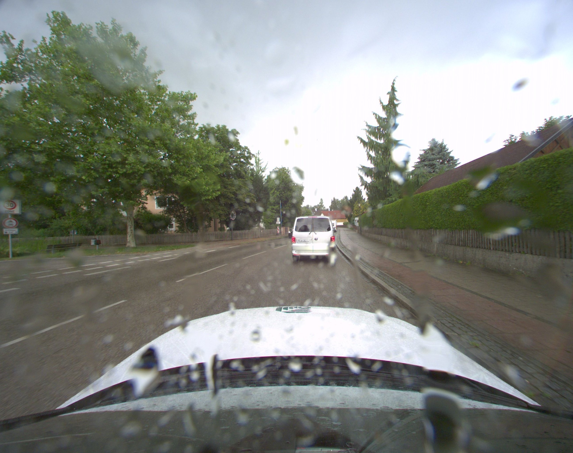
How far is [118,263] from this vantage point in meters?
9.68

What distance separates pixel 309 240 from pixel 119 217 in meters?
23.3

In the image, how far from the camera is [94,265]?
9.20m

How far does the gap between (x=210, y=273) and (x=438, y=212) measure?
28.3 ft

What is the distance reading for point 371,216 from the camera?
18787mm

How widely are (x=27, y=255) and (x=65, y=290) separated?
1485 centimetres

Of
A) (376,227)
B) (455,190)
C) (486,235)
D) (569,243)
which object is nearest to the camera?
(569,243)

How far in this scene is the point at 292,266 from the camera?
825 centimetres

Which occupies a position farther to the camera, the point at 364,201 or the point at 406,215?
the point at 364,201

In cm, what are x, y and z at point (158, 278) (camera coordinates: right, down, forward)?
(-409, 162, 665)

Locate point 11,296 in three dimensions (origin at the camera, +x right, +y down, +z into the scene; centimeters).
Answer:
(-661, 165, 508)

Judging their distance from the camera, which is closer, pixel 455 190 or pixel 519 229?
pixel 519 229

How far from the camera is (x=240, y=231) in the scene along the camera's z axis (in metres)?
23.8

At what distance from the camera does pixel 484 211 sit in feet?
19.7

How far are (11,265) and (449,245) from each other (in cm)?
1916

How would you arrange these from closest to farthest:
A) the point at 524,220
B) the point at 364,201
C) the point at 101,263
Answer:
the point at 524,220, the point at 101,263, the point at 364,201

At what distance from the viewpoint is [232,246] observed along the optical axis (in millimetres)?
16744

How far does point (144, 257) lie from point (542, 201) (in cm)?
1492

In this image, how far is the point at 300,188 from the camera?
174 feet

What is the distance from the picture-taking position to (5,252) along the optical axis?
531 inches

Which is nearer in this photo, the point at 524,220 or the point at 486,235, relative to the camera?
the point at 524,220

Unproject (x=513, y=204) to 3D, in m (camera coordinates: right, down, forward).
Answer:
(5.32, -0.48, 5.11)

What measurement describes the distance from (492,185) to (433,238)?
339cm
